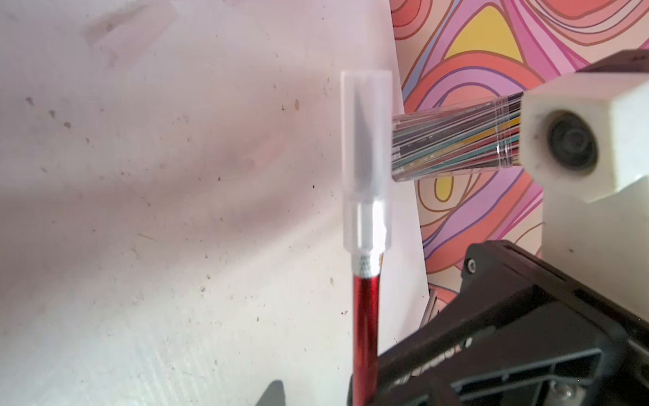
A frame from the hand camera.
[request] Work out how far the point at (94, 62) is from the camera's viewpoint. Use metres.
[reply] about 0.139 metres
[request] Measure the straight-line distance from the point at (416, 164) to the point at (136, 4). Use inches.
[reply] about 13.1 inches
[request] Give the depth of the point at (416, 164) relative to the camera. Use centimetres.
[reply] about 41.8 centimetres
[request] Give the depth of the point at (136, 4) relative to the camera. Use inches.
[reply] about 6.1 inches
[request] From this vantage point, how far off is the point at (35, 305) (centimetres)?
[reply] about 11.7 centimetres
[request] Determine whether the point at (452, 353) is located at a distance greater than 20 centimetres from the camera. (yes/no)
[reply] no
